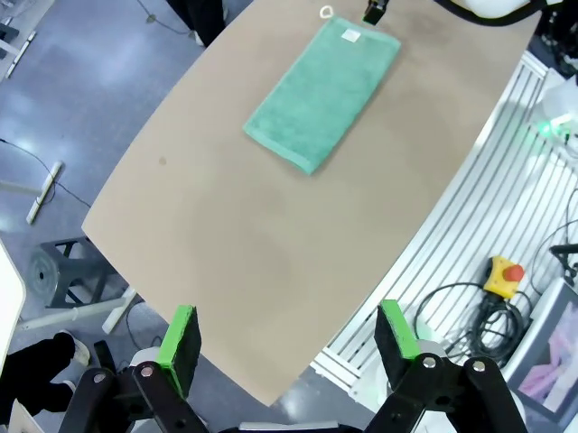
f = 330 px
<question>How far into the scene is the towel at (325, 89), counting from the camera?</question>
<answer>The depth of the towel at (325, 89) is 24.4 inches.</answer>
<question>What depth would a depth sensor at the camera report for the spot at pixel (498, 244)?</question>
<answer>The spot at pixel (498, 244) appears at a camera distance of 26.4 inches.</answer>
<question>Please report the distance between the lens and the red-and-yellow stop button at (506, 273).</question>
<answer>The range from the camera to the red-and-yellow stop button at (506, 273) is 23.4 inches.</answer>
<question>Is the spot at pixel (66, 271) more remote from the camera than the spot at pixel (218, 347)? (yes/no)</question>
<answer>yes</answer>
